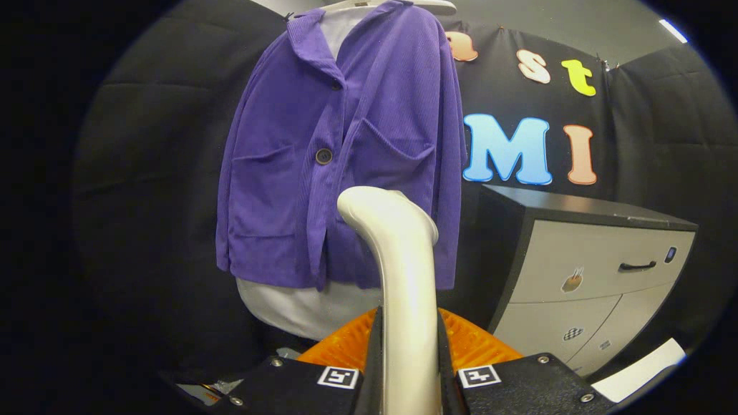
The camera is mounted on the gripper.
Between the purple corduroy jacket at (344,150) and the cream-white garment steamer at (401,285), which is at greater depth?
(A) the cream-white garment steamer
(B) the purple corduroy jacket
(B)
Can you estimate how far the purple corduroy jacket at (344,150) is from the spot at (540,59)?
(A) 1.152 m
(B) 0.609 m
(A)
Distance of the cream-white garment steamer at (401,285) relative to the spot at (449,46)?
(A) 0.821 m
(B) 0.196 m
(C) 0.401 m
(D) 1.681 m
(C)
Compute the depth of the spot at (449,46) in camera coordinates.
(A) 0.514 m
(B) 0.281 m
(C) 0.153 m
(B)
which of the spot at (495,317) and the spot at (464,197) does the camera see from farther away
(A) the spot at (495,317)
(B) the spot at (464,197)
(B)
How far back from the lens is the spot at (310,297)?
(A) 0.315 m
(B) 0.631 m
(A)
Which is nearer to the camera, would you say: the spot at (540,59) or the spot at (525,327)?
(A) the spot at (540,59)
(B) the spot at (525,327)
(B)
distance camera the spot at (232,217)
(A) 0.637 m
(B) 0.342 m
(B)
